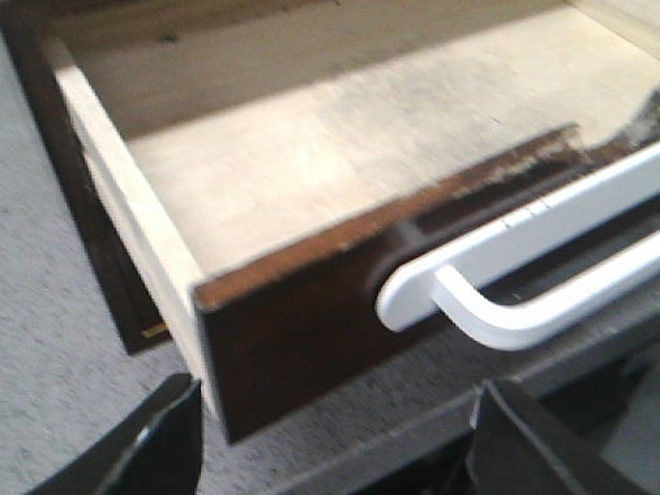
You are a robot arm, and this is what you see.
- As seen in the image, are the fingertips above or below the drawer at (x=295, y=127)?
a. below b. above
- a
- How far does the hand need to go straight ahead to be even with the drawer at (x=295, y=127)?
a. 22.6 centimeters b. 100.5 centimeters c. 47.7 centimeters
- a
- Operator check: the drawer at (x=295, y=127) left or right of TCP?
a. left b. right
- a
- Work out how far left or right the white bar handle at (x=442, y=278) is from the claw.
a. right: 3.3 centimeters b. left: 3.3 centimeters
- a
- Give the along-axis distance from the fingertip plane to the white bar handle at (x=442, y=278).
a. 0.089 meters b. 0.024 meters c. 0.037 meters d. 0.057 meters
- a
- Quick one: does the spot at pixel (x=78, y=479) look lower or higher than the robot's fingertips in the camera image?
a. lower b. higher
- a
